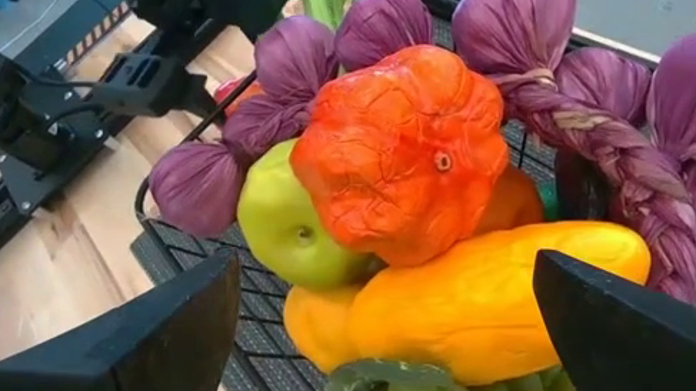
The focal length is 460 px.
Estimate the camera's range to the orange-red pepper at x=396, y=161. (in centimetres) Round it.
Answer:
15
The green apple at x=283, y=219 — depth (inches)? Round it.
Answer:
8
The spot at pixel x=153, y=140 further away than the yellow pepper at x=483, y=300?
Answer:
Yes.
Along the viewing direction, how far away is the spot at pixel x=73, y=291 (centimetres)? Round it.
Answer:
45
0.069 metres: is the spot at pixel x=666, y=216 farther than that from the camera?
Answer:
Yes.
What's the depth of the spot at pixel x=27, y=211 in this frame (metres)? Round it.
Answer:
0.49
